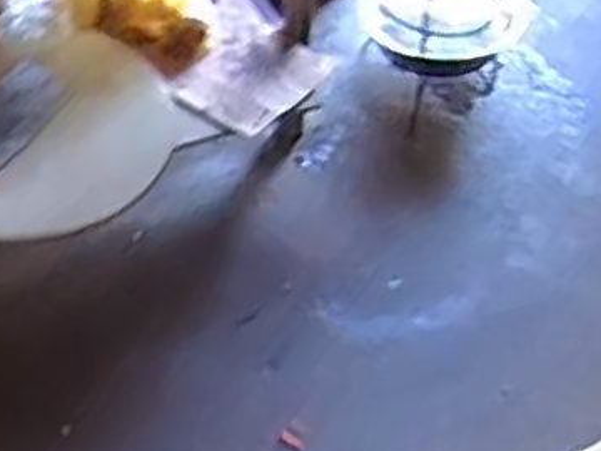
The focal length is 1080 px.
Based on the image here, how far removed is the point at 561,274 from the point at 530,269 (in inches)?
2.37

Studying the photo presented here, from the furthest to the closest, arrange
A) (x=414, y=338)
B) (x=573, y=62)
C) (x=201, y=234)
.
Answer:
(x=573, y=62)
(x=201, y=234)
(x=414, y=338)

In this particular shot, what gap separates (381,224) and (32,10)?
2.560ft

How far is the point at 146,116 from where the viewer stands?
167.3cm

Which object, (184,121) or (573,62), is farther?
(573,62)

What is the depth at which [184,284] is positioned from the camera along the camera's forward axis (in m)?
1.940

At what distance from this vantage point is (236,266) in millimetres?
2004

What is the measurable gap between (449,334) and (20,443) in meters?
0.692

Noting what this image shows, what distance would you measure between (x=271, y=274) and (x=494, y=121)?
0.576m

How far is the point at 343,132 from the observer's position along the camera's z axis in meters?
2.096

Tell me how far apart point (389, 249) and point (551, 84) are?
740mm

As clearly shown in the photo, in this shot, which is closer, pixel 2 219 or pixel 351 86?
pixel 2 219

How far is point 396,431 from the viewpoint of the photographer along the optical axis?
1652 mm

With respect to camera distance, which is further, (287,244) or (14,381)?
(287,244)

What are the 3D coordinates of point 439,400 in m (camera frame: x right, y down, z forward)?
(0.215, 0.270, 1.692)

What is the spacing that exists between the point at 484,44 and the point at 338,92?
1.149 ft

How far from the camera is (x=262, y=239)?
6.682 feet

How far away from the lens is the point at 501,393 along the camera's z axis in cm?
172.5

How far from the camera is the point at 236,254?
200.4 centimetres

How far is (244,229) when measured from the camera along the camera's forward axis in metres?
2.019

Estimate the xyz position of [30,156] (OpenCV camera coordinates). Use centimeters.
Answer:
(-40.7, -10.4, 161.6)

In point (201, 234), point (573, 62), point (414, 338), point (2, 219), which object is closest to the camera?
point (2, 219)

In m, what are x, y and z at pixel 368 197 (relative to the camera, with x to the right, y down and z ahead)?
(0.132, -0.054, 2.113)
